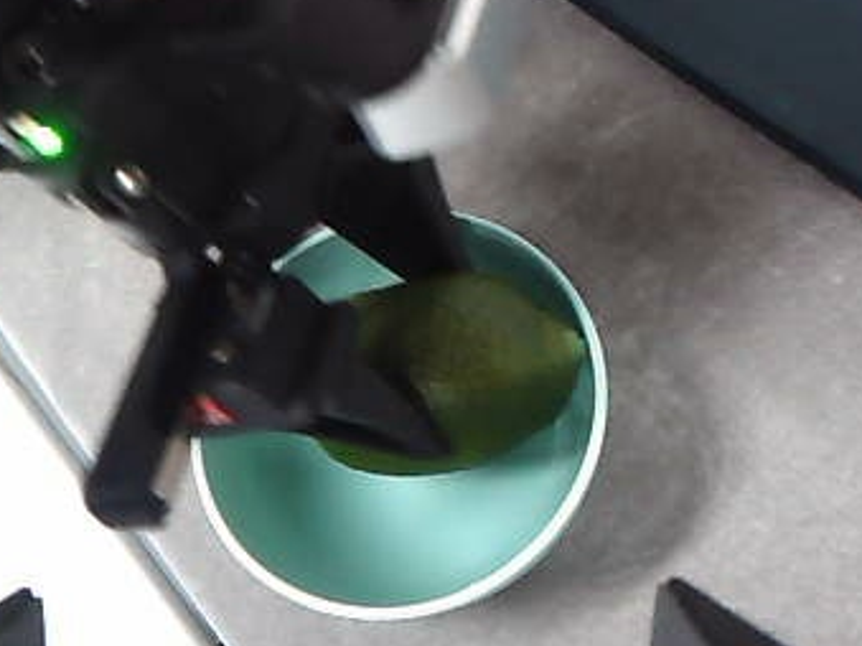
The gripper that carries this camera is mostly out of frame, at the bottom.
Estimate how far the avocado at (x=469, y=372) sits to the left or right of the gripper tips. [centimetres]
3.0 cm right.
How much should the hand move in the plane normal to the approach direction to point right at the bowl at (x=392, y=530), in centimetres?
1.3 cm right, 10.9 cm down.
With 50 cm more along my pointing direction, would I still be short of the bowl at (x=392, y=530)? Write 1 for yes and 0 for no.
0
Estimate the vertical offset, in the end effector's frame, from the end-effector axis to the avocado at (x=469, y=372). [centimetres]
3.9 cm down.
